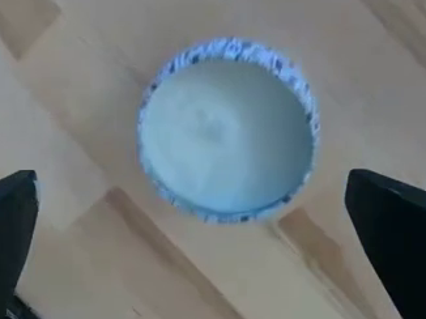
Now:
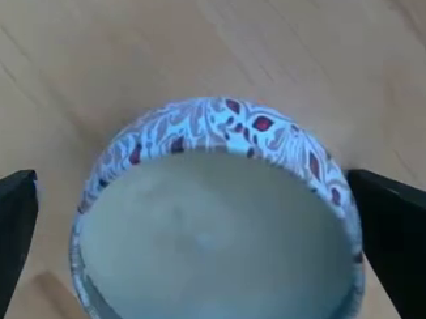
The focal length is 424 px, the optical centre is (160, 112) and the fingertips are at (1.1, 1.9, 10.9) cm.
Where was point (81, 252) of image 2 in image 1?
[143, 136]
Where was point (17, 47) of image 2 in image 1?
[91, 26]
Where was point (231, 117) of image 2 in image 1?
[227, 42]
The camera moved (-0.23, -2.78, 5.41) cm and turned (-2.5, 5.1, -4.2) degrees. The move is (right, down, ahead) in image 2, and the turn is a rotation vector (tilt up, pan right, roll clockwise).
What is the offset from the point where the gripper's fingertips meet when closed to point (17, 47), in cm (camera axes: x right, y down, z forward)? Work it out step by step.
Same point in image 1: (91, 26)
Lens distortion: small
Corrected for the turn = (91, 26) rotated by (2.5, -5.1, 4.2) degrees = (58, -2)
Disparity in y = -2 - 47 = -49 px
Pixels from centre = -2 - 112 = -114 px
Depth = (focal length × move down - pixels from centre × move ahead) / disparity = (424 × (-2.78) - (-114) × 5.41) / (-49) = (-1178.72 - (-616.74)) / (-49) = -561.98 / (-49) = 11.5 cm
Right of the camera = (x - centre x) × depth / focal length = (17 - 160) × 11.5 / 424 = -3.9 cm
Down from the camera = (y - centre y) × depth / focal length = (47 - 112) × 11.5 / 424 = -1.8 cm
From the fingertips = (right, down, depth) - fingertips = (-3.9, -1.8, 11.5) - (1.1, 1.9, 10.9) = (-5.0, -3.7, 0.6) cm
Is that point where the fingertips would close? no
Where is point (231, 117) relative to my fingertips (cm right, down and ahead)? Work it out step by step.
Same point in image 1: (227, 42)
Lens distortion: small
Corrected for the turn = (227, 42) rotated by (2.5, -5.1, 4.2) degrees = (195, 27)
Disparity in y = 27 - 117 = -90 px
Pixels from centre = 27 - 112 = -85 px
Depth = (focal length × move down - pixels from centre × move ahead) / disparity = (424 × (-2.78) - (-85) × 5.41) / (-90) = (-1178.72 - (-459.85)) / (-90) = -718.87 / (-90) = 8.0 cm
Right of the camera = (x - centre x) × depth / focal length = (231 - 160) × 8.0 / 424 = 1.3 cm
Down from the camera = (y - centre y) × depth / focal length = (117 - 112) × 8.0 / 424 = 0.1 cm
From the fingertips = (right, down, depth) - fingertips = (1.3, 0.1, 8.0) - (1.1, 1.9, 10.9) = (0.2, -1.8, -2.9) cm
Is that point where the fingertips would close? no
